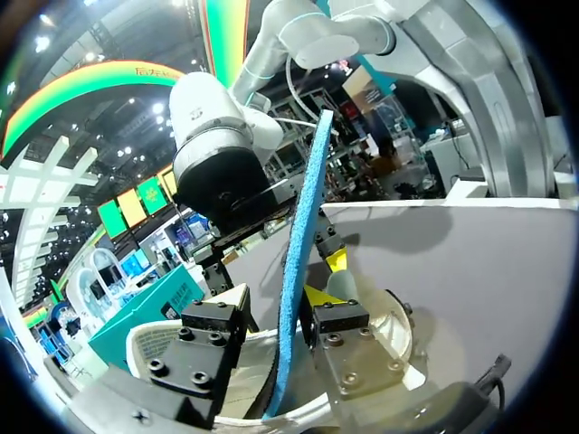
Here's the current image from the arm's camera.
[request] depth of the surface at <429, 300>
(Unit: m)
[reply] Approx. 0.148m.
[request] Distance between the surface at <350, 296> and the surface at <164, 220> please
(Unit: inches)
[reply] Approx. 274.6in.
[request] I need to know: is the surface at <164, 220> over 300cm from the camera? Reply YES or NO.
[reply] YES.
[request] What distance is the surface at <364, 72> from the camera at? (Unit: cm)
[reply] Approx. 363.7cm.
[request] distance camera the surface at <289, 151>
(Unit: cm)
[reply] Approx. 227.8cm.
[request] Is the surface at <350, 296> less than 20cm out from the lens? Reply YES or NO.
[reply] YES.
